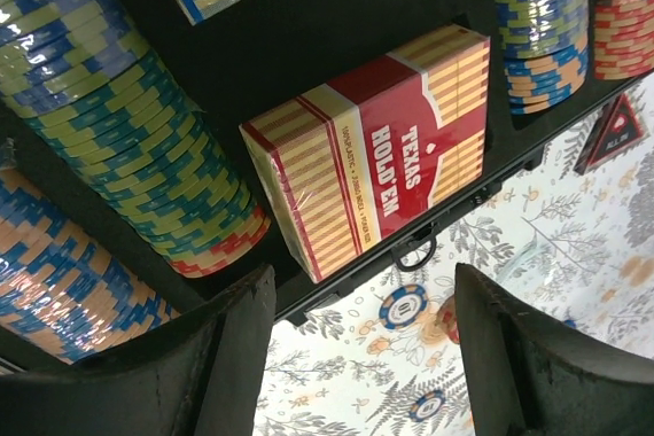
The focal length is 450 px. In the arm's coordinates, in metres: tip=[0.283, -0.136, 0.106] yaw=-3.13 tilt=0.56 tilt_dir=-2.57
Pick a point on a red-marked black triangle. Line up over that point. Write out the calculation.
Red-marked black triangle: at (619, 130)
Spot straight below the gripper: (330, 239)
Error right in the image ≈ 0.255 m
Error up in the image ≈ -0.026 m (as if seen from straight overhead; perspective puts the point's pixel above the landing spot)
Image right, in the arm's axes = (cos(yaw), sin(yaw)) = (cos(-3.13), sin(-3.13)) = (-1.000, -0.012)
Image up, in the arm's axes = (-sin(yaw), cos(yaw)) = (0.012, -1.000)
Move = error right * image right + error up * image up = 0.255 * (-1.000, -0.012) + (-0.026) * (0.012, -1.000) = (-0.255, 0.023) m
Target = tip + move = (0.283, -0.136) + (-0.255, 0.023) = (0.028, -0.113) m
Length of the move = sqrt((-0.255)^2 + 0.023^2) = 0.256 m
Lined up before moving (within 0.02 m)? 0.256 >= 0.02, so no
